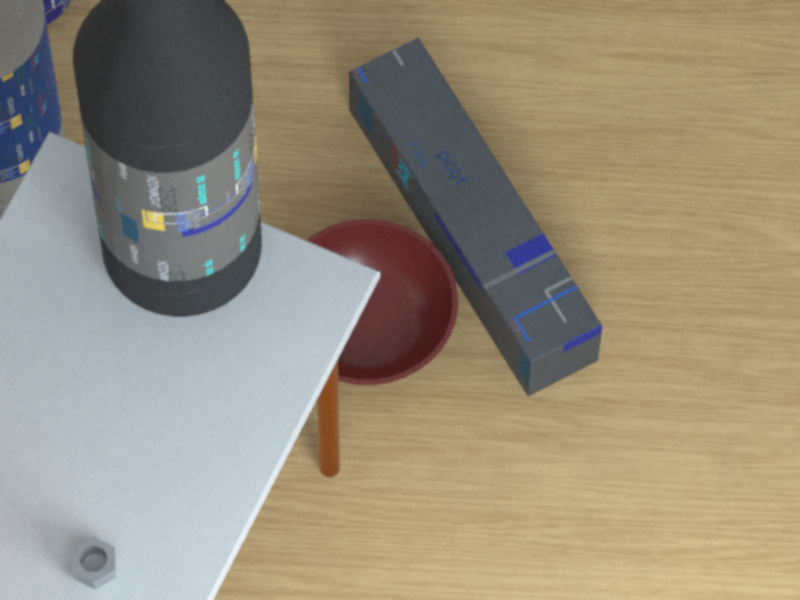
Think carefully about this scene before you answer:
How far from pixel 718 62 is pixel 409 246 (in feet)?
0.69

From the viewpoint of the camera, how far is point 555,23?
6.710 feet

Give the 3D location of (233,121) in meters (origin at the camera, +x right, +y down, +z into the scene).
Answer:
(-0.072, -0.077, 1.592)

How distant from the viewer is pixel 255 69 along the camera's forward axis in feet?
6.67

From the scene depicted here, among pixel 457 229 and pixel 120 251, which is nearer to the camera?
pixel 120 251

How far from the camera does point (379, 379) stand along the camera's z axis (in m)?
1.92

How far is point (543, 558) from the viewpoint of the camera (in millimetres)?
1913

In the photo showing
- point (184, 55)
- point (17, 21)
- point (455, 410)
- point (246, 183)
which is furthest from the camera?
point (455, 410)

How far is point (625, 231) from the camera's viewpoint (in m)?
1.99

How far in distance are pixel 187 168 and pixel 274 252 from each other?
0.16 meters

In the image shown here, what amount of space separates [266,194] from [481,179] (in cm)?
12.4

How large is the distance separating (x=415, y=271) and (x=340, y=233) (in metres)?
0.04

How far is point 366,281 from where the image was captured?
1.75 m

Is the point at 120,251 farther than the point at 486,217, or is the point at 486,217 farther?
the point at 486,217

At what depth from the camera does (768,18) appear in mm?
2047

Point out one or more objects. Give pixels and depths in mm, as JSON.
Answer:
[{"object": "box", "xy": [474, 217], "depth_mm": 1944}]

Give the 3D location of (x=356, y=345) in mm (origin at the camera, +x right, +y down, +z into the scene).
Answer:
(-23, 24, 1958)

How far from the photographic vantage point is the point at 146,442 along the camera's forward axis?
5.613 feet
